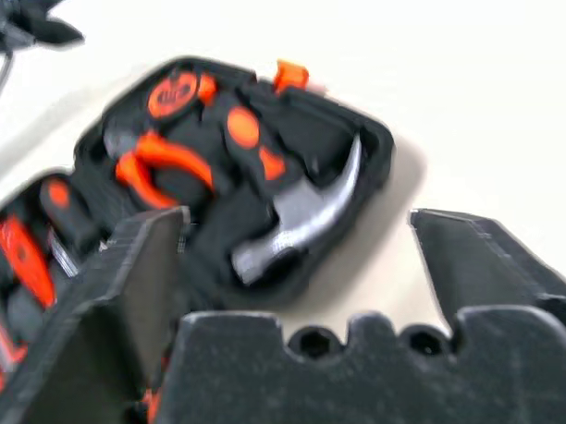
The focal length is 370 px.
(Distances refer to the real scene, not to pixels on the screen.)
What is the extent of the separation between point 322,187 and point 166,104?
16.1 centimetres

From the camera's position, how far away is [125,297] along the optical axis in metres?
0.064

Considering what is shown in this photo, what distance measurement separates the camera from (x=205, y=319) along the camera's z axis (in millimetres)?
54

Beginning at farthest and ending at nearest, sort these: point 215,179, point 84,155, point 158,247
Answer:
point 84,155
point 215,179
point 158,247

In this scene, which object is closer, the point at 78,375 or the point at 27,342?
the point at 78,375

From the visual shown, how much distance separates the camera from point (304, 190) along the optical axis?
21.9cm

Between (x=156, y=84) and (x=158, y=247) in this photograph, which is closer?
(x=158, y=247)

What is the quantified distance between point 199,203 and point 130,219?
0.512 feet

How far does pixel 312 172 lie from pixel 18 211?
0.792 feet

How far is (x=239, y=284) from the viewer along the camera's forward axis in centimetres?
20.4

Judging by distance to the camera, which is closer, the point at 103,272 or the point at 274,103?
the point at 103,272

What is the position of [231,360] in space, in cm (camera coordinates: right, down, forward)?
(-0.7, 1.9, 4.7)

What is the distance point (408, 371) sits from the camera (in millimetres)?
46

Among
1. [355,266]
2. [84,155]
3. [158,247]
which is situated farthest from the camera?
[84,155]

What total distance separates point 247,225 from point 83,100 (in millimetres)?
298

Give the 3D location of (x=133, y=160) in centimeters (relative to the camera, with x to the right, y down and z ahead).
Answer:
(-11.2, -3.9, 27.3)

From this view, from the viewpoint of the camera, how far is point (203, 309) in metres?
0.196

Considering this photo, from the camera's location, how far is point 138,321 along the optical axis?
2.72 inches

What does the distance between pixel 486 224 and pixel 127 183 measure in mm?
250

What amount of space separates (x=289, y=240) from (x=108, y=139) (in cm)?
19.2

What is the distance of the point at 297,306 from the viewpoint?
191 millimetres

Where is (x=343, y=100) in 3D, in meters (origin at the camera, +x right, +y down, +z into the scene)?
(0.043, -0.079, 0.259)

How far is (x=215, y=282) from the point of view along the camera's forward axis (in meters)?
0.208
